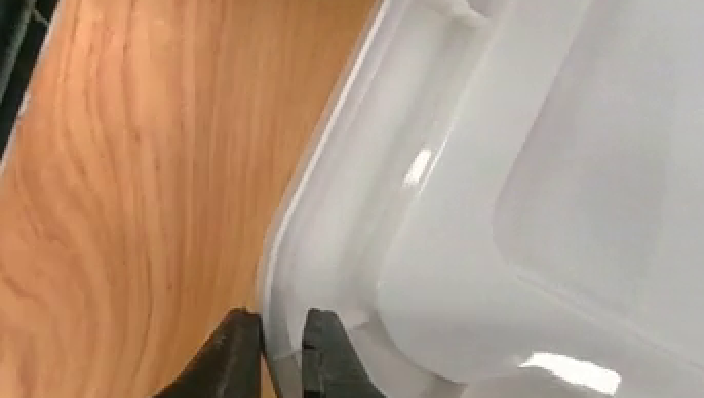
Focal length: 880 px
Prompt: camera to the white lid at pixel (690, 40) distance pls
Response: Estimated at 0.177 m.

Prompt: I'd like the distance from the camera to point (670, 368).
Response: About 0.176 m from the camera.

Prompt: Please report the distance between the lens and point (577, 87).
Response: The camera is 0.173 m from point (577, 87).

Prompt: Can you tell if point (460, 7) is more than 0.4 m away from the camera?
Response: no

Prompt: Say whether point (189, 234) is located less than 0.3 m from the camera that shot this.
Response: yes

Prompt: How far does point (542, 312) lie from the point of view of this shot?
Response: 0.171 m from the camera.

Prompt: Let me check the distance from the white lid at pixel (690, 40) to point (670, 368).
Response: Close to 0.065 m.

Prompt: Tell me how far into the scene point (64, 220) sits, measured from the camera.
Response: I'd say 0.164 m.

